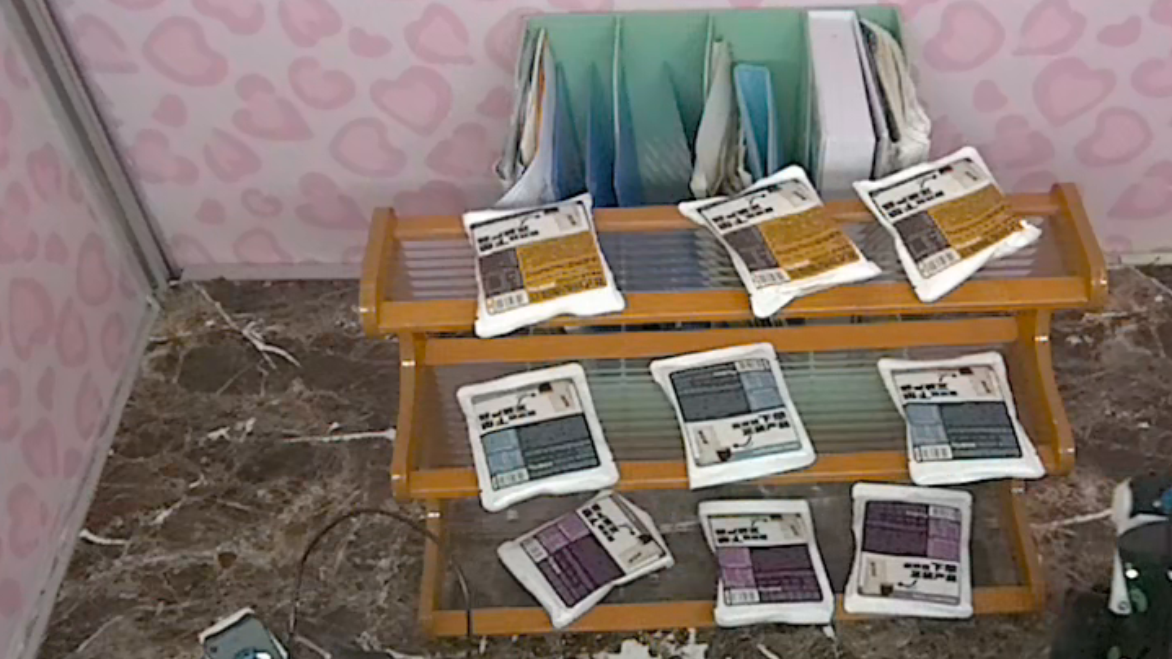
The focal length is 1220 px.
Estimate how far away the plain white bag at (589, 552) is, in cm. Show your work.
Edges: (528, 586), (650, 517)
Physical size ≈ 11.4 cm
Apparent size = √((650 - 528)² + (586 - 517)²) = 140 px
Distance from the camera = focal length · physical size / apparent size = 1220 · 11.4 / 140 = 99.3 cm
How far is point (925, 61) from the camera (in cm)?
110.4
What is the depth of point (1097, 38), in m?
1.084
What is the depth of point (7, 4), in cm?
100.2
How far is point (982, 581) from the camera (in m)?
0.984
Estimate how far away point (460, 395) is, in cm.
93.2
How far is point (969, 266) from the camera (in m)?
0.799
